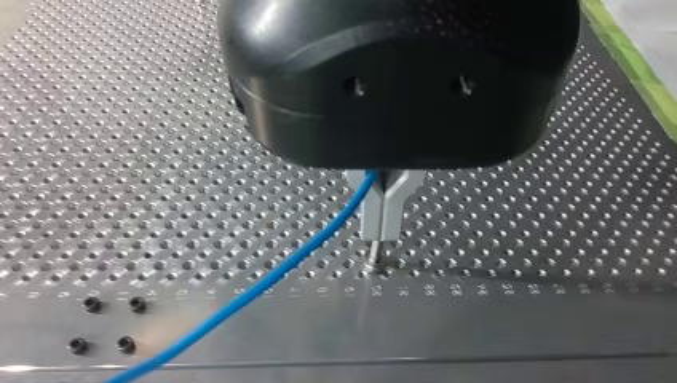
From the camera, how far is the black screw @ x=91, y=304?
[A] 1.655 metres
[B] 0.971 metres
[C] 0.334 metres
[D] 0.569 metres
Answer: C
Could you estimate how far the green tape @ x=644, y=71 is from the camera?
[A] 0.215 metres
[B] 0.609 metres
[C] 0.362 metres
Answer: B
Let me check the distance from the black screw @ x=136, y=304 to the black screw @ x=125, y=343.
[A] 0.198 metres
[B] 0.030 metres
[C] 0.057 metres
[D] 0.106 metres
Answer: B
